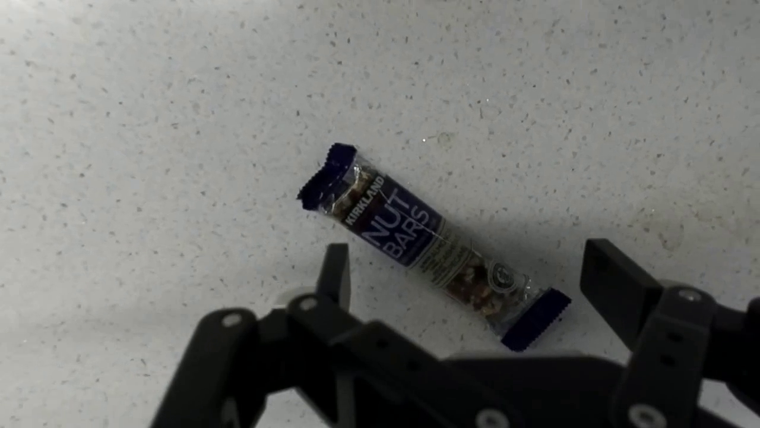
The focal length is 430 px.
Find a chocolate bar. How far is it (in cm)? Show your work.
Position in the image: (430, 245)
Edges: (319, 170), (546, 330)
Apparent size = sqrt((546 - 319)**2 + (330 - 170)**2) = 278 px
Actual size ~ 16.0 cm
Depth = focal length * actual size / apparent size = 430 * 16.0 / 278 = 24.7 cm
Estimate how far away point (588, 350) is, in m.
0.28
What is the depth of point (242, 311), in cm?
10.9
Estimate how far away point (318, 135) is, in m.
0.23
